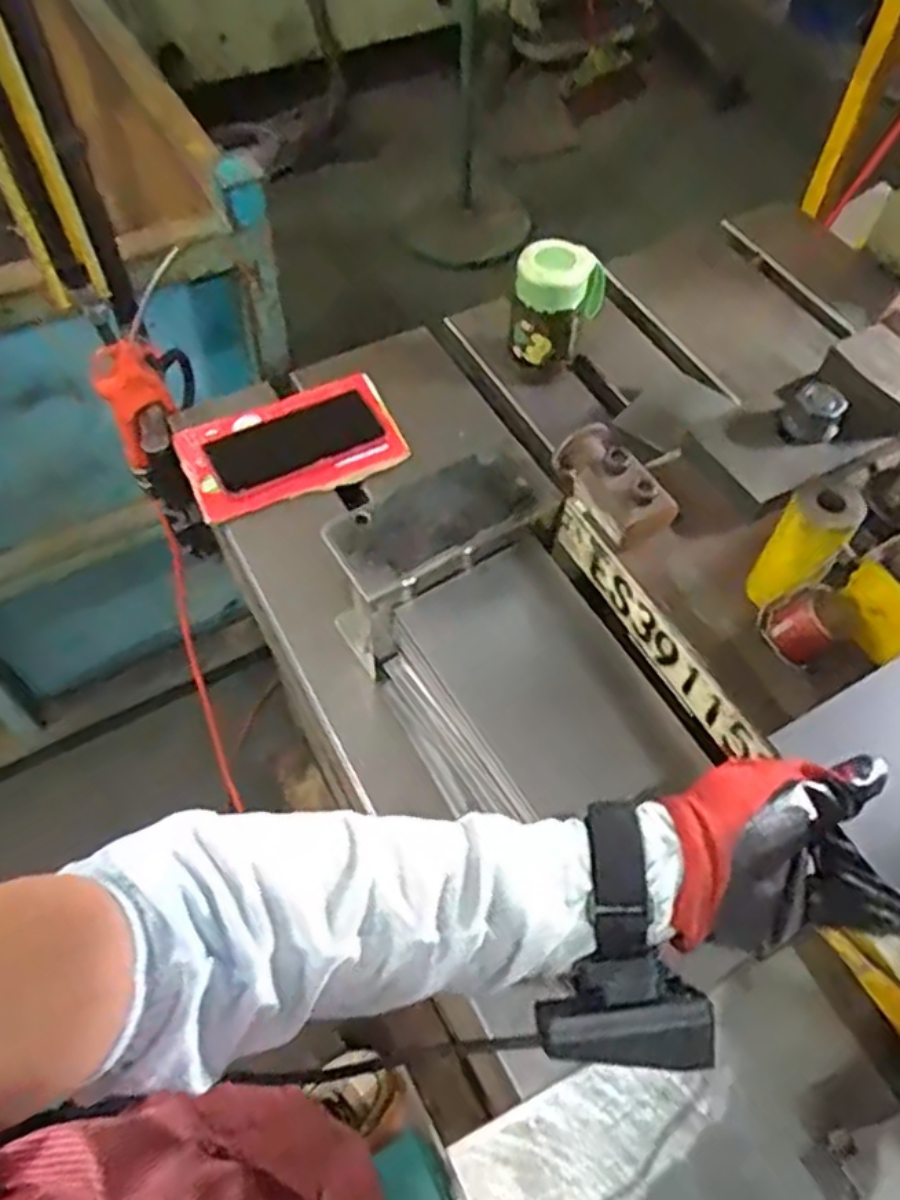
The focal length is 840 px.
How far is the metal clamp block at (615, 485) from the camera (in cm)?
58.4
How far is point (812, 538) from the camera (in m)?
0.497
